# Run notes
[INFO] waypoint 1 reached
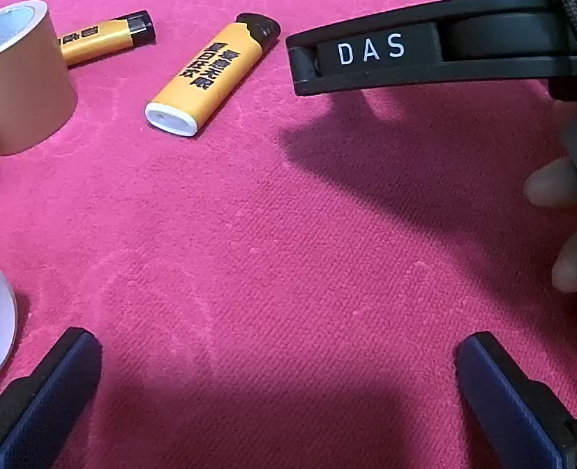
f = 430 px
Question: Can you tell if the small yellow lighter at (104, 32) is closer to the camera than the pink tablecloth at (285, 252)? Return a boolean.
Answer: false

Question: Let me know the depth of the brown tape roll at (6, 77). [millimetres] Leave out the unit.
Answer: 128

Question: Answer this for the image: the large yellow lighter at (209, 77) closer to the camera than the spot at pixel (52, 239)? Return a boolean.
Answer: false

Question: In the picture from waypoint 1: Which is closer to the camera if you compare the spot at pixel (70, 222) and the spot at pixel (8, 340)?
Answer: spot at pixel (8, 340)

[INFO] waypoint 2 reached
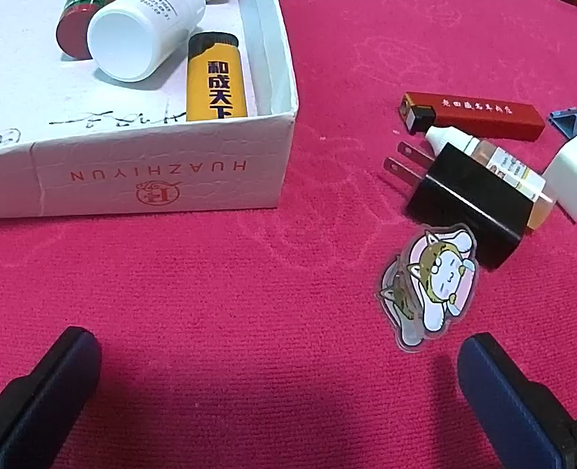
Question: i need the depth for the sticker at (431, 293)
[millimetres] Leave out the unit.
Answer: 123

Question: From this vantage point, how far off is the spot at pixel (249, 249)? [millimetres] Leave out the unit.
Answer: 140

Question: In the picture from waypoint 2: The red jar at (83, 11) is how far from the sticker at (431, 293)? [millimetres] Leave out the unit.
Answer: 186

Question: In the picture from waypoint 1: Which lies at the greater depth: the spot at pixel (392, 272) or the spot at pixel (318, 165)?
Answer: spot at pixel (318, 165)

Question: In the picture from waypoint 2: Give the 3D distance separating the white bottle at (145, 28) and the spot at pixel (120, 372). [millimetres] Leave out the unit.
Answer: 127

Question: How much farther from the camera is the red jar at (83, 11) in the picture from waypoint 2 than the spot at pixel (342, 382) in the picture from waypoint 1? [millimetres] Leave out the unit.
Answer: 50

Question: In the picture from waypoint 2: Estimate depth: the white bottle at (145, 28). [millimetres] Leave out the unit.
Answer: 150

